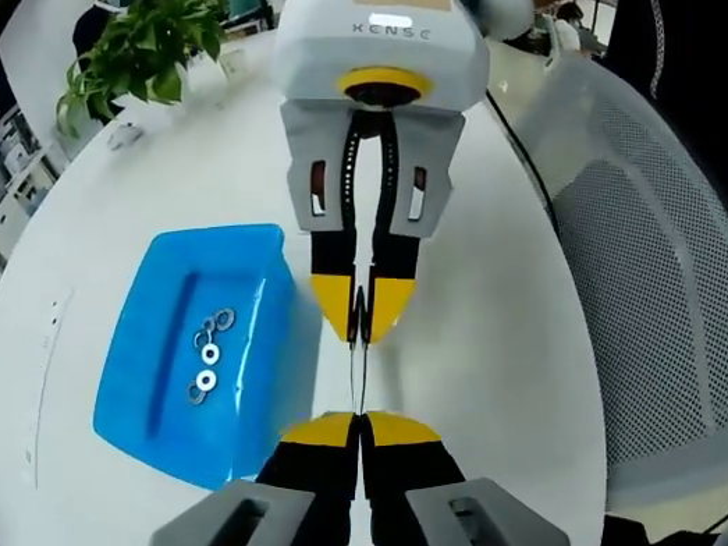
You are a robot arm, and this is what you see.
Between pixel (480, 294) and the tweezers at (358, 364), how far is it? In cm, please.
10.4
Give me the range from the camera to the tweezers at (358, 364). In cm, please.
18.8
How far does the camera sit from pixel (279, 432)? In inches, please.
6.5
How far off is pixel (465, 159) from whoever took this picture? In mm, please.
302
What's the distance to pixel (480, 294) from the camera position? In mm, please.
210
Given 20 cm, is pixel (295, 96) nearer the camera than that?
yes
